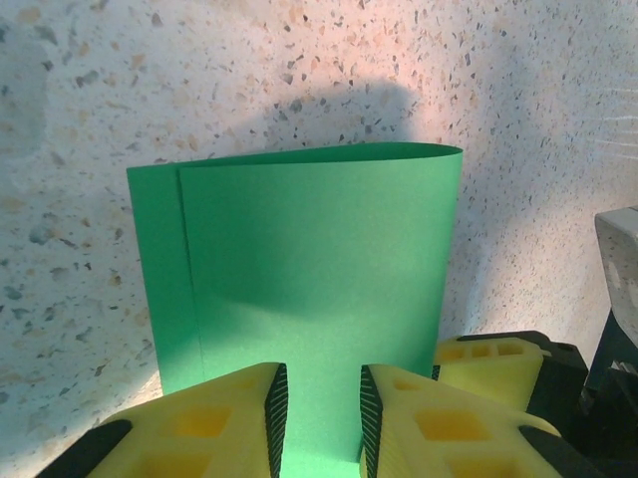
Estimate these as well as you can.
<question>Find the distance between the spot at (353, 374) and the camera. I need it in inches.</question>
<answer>Looks like 4.9in.</answer>
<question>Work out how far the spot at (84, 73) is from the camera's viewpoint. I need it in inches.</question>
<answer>Its depth is about 2.7in.</answer>
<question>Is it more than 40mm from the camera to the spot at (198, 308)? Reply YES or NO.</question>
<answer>YES</answer>
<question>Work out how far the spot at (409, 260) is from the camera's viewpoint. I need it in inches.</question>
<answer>About 4.6in.</answer>
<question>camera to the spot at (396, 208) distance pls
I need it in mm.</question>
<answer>Around 109mm.</answer>
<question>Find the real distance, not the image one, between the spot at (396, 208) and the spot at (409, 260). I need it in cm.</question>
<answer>My estimate is 1.8cm.</answer>
